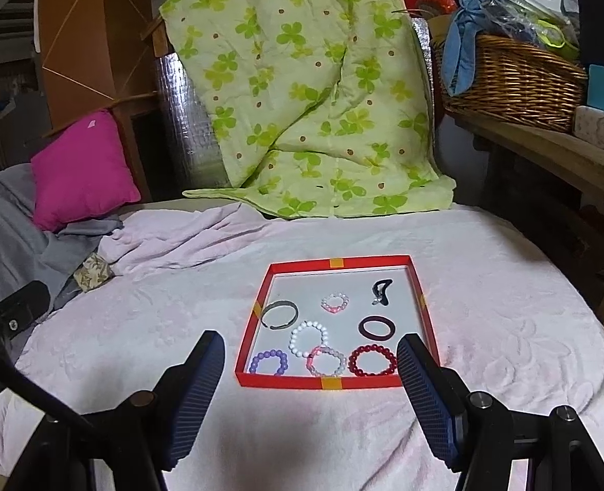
Estimate the distance that separates the green clover-print quilt located at x=303, y=69 and the spot at x=461, y=279. A rough figure will do.
Answer:
About 79 centimetres apart.
How far does the green clover-print quilt located at x=303, y=69 lie from the point of view of this shot? A rough figure will do.
Answer:
It's 91 centimetres away.
what's the real distance the spot at x=63, y=89 to the pale pink fleecy bedspread located at x=507, y=352
A rough figure will do.
Answer:
About 150 centimetres.
For this image, is the pale pink fleecy bedspread located at x=507, y=352 less than 20 centimetres away from the camera? Reply YES or NO.
Answer:
NO
